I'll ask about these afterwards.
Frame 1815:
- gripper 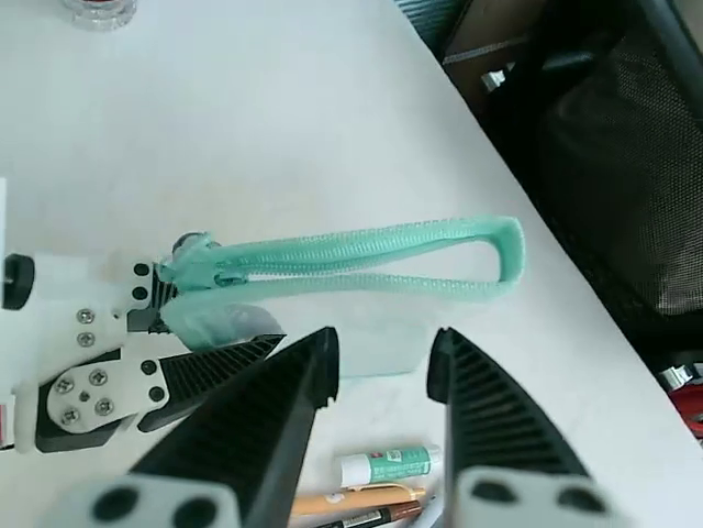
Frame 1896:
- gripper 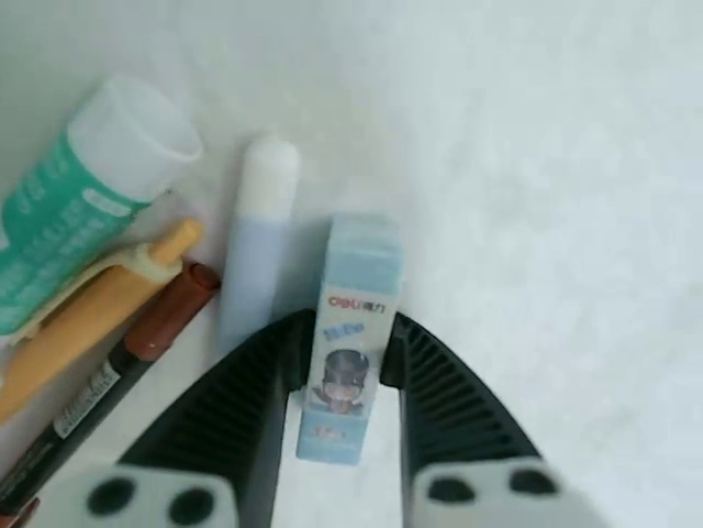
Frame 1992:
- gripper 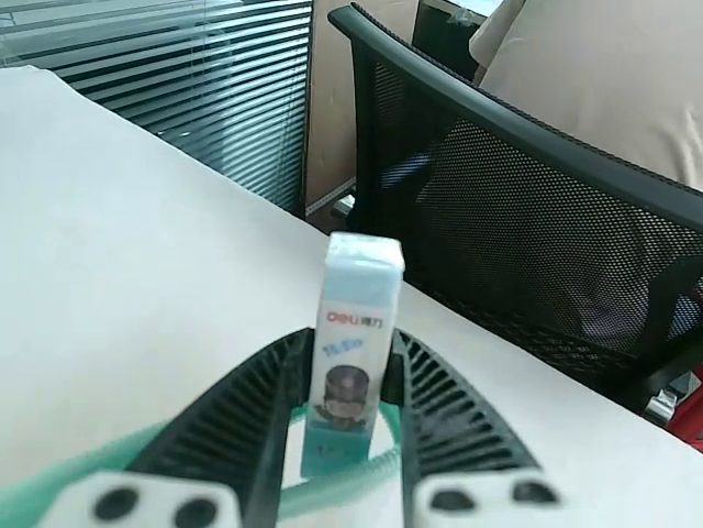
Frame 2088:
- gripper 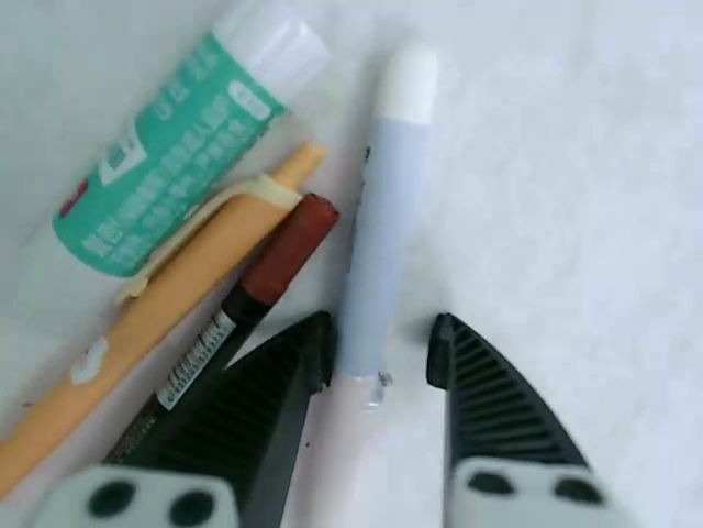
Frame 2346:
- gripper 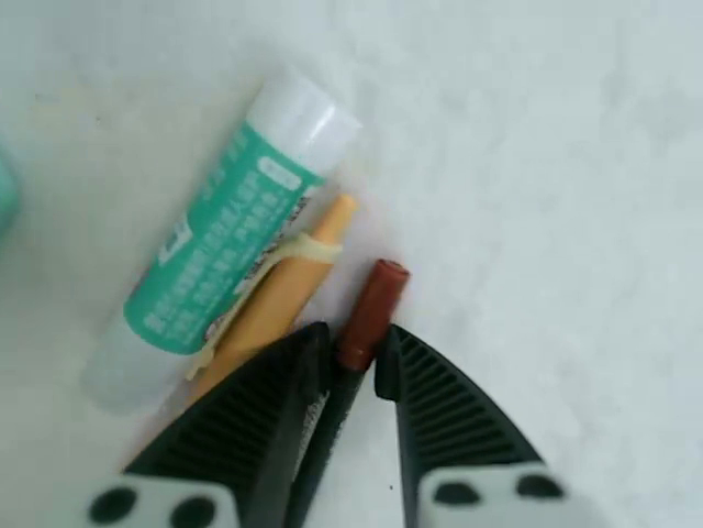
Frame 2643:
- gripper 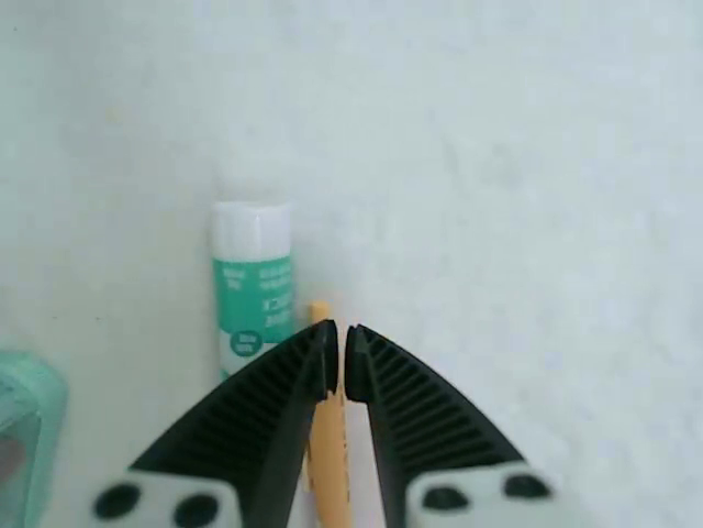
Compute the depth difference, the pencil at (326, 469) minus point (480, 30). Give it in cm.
About 2.4 centimetres.
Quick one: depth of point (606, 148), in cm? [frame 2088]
About 11.7 centimetres.
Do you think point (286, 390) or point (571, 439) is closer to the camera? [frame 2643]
Point (286, 390).
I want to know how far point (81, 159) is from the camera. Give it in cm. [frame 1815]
About 36.8 centimetres.
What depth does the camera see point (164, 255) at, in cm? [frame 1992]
About 43.8 centimetres.
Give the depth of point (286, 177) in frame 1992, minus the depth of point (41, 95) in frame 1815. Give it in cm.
91.2 centimetres.
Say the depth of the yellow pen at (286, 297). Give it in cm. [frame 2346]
About 11.6 centimetres.
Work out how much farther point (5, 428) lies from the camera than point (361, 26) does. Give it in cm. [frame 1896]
About 5.3 centimetres.
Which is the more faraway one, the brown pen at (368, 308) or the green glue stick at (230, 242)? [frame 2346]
The brown pen.
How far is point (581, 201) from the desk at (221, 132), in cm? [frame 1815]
About 38.8 centimetres.
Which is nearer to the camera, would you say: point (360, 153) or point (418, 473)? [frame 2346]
Point (418, 473).
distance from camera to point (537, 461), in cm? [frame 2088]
About 8.4 centimetres.
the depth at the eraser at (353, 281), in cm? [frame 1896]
About 10.8 centimetres.
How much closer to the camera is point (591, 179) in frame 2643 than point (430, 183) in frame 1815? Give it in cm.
34.4 centimetres.
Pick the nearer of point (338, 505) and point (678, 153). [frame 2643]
Point (678, 153).
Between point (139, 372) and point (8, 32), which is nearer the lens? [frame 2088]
Point (8, 32).
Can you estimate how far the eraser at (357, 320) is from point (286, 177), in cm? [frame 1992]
About 120.6 centimetres.
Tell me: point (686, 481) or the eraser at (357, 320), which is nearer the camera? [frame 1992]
The eraser at (357, 320).
